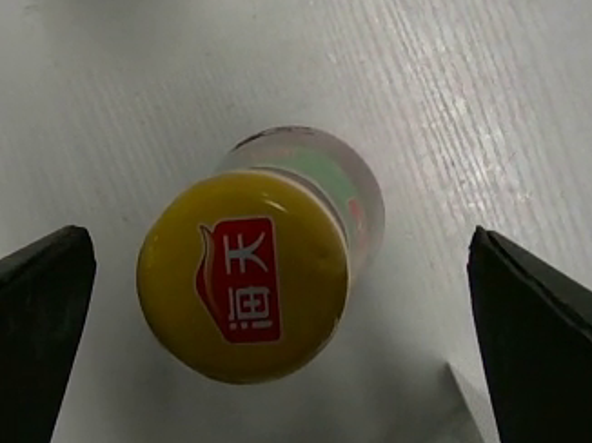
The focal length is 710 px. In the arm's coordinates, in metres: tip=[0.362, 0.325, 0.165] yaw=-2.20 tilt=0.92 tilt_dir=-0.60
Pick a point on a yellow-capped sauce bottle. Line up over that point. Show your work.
Yellow-capped sauce bottle: at (255, 256)
Going straight down, the gripper lands at: (279, 245)
Gap right in the picture ≈ 0.000 m
Gap up in the picture ≈ 0.001 m
Picture right, in the arm's axes = (cos(yaw), sin(yaw)) = (cos(-2.20), sin(-2.20)) = (-0.589, -0.808)
Picture up, in the arm's axes = (-sin(yaw), cos(yaw)) = (0.808, -0.589)
Move = gap right × picture right + gap up × picture up = 0.000 × (-0.589, -0.808) + 0.001 × (0.808, -0.589) = (0.001, -0.001) m
New position = tip + move = (0.362, 0.325) + (0.001, -0.001) = (0.363, 0.324) m
Length of the move = √(0.001² + (-0.001)²) = 0.001 m
Lined up already (within 0.02 m)? 0.001 < 0.02, so yes
